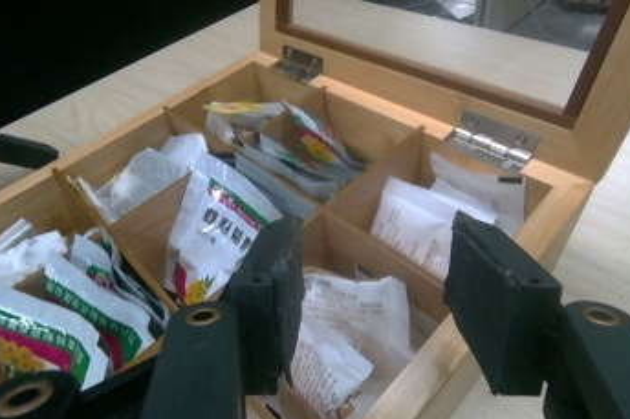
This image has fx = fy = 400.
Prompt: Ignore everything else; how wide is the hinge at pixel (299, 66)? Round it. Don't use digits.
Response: Two centimetres.

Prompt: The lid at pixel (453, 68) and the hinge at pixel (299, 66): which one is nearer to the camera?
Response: The lid.

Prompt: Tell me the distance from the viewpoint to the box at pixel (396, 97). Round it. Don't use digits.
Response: Twenty-two centimetres.

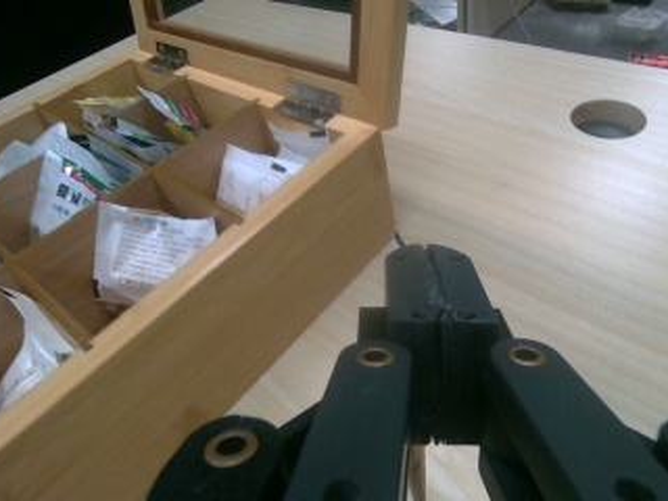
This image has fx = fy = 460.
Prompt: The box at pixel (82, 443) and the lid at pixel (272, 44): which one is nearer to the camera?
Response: The box.

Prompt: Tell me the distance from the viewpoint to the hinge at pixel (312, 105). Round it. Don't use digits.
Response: Twenty-four centimetres.

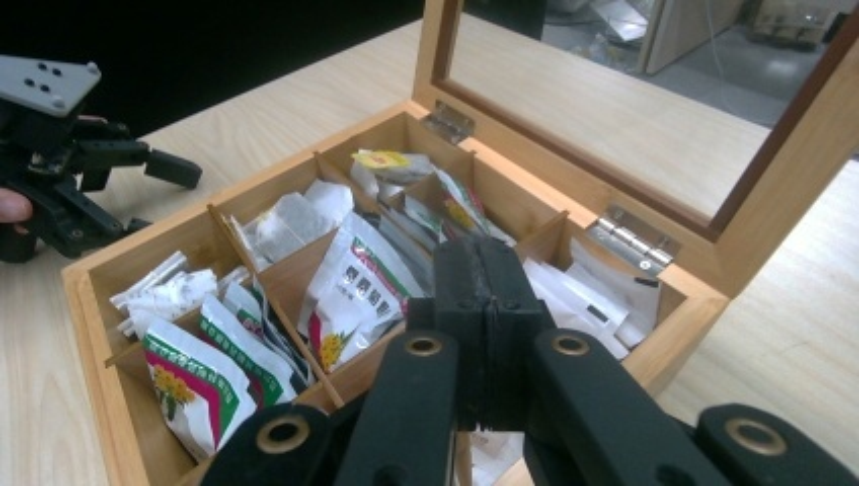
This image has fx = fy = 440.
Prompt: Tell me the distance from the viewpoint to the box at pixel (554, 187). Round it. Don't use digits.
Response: Twenty-four centimetres.

